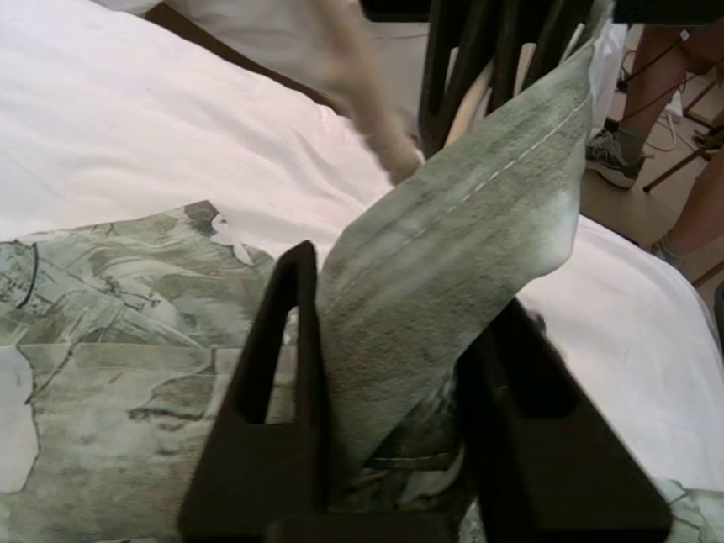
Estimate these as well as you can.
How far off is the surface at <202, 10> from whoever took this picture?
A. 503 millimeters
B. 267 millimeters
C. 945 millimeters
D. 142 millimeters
C.
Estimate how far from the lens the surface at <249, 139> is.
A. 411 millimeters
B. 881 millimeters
A.
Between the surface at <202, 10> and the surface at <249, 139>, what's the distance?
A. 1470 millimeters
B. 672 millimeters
B.
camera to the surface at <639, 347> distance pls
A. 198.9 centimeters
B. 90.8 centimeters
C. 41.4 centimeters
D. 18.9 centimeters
C.
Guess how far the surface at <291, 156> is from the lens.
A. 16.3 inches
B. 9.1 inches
A.
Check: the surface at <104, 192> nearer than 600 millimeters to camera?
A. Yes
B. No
A.
